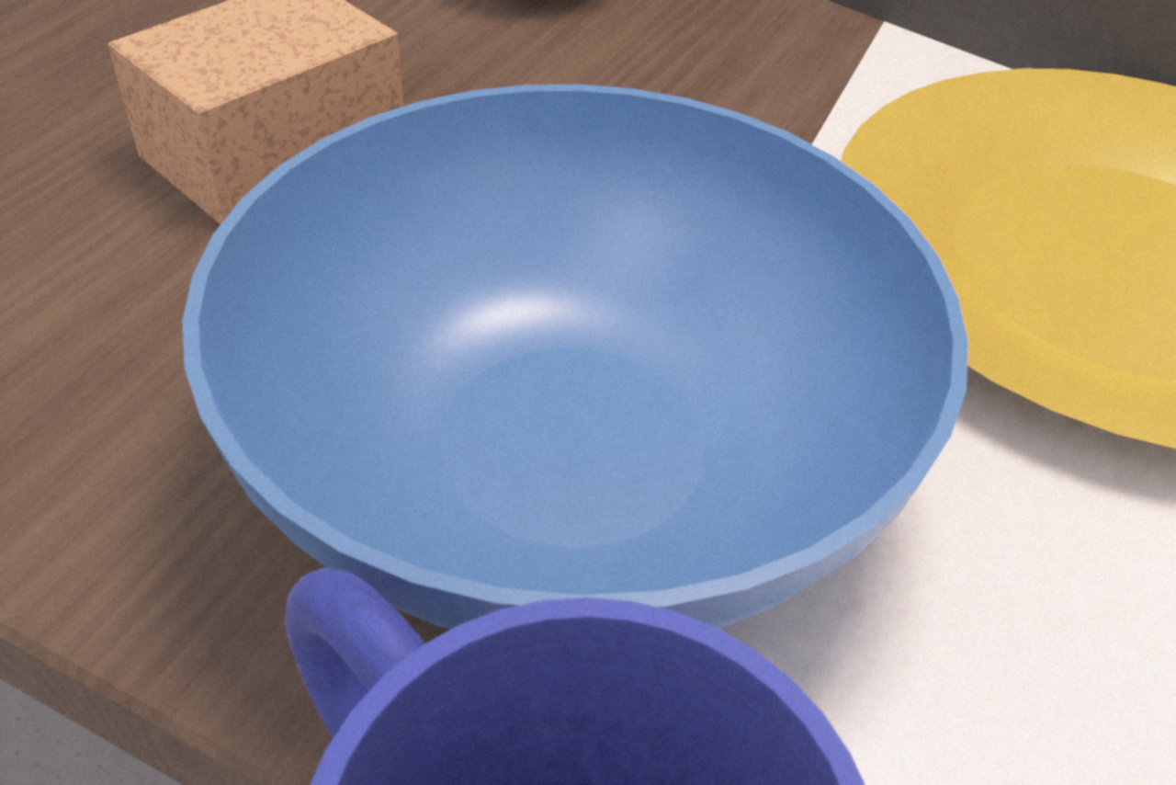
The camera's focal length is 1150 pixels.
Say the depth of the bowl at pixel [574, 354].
Roughly 29.3 centimeters
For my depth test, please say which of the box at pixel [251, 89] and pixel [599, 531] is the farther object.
The box at pixel [251, 89]
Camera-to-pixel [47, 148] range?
Roughly 35.3 centimeters
